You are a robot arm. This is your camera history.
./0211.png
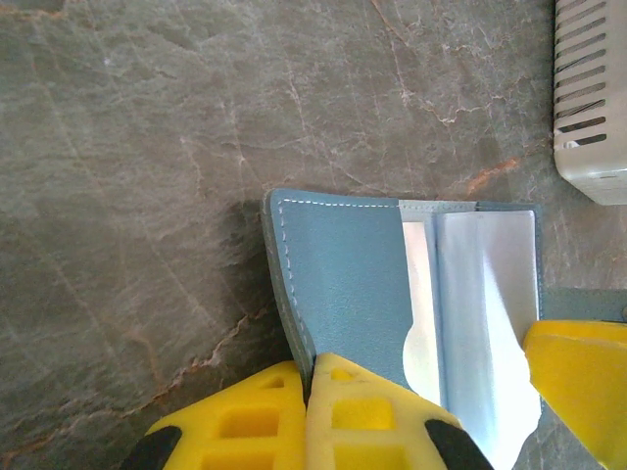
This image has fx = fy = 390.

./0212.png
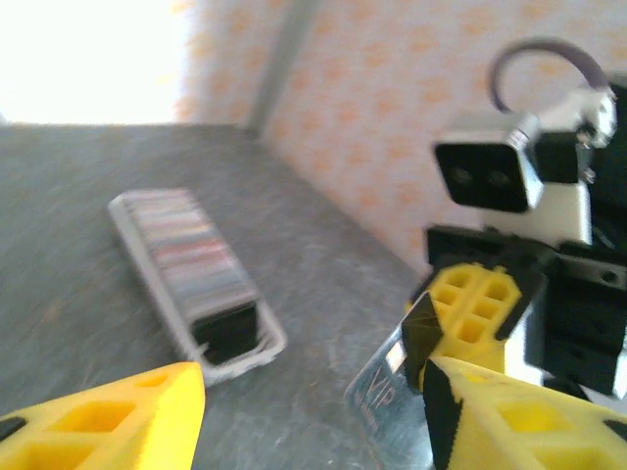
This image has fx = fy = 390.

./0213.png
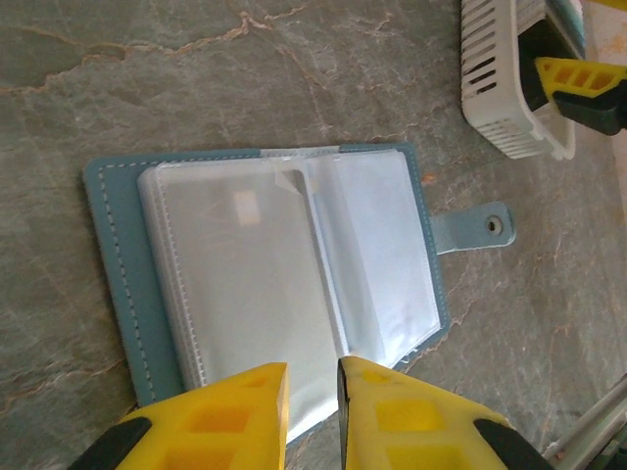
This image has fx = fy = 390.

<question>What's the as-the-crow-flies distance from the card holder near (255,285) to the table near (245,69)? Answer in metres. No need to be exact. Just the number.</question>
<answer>0.08</answer>
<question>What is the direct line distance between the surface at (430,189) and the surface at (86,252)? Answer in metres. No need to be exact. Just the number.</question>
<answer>0.18</answer>
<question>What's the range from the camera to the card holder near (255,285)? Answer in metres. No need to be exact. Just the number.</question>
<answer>0.12</answer>
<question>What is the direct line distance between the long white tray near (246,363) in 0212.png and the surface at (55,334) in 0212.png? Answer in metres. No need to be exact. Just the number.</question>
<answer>0.18</answer>
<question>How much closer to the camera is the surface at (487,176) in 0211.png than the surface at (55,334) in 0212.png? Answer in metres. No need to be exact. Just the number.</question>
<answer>0.18</answer>
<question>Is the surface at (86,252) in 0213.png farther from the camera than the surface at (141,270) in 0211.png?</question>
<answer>yes</answer>
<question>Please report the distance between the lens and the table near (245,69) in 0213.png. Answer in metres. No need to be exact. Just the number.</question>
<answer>0.15</answer>
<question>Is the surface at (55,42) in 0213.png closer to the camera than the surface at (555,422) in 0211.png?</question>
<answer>yes</answer>
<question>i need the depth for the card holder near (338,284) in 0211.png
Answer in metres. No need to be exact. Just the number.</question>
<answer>0.10</answer>
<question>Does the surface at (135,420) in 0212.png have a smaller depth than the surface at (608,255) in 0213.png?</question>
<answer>yes</answer>
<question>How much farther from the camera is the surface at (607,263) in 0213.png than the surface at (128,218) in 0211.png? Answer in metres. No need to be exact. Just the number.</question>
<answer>0.39</answer>
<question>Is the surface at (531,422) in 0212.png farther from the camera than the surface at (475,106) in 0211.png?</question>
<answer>no</answer>
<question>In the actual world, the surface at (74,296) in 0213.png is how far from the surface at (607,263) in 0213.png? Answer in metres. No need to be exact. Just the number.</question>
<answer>0.57</answer>
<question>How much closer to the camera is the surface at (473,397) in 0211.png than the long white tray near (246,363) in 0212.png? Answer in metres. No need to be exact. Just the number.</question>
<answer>0.23</answer>
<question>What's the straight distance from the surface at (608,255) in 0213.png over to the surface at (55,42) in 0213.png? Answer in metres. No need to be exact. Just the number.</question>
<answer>0.59</answer>
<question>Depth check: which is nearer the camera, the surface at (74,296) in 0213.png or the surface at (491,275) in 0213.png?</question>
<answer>surface at (74,296) in 0213.png</answer>
